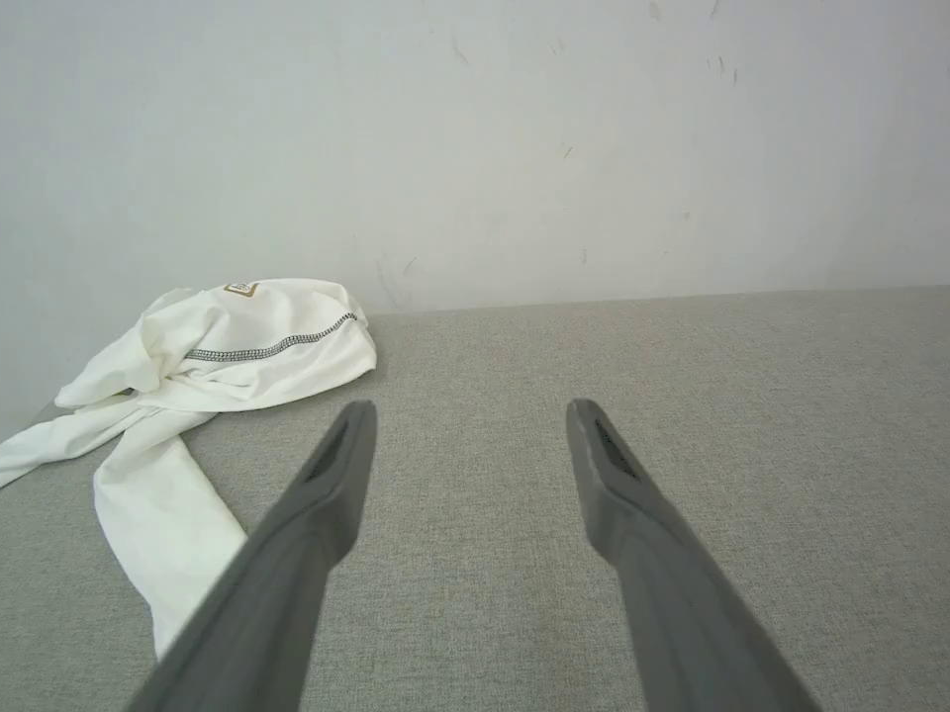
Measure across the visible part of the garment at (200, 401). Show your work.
True size ≈ 22.4 cm
Edge pixels: (98, 514), (310, 280)
Size in the image = sqrt((310 - 98)^2 + (514 - 280)^2) = 316 px
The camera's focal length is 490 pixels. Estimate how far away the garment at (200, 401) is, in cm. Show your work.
Depth = focal length * true size / size in the image = 490 * 22.4 / 316 = 34.7 cm
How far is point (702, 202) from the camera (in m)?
0.60
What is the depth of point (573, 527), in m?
0.26
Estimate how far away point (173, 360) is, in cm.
36.0
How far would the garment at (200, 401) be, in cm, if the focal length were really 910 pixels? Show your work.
Depth = focal length * true size / size in the image = 910 * 22.4 / 316 = 64.5 cm
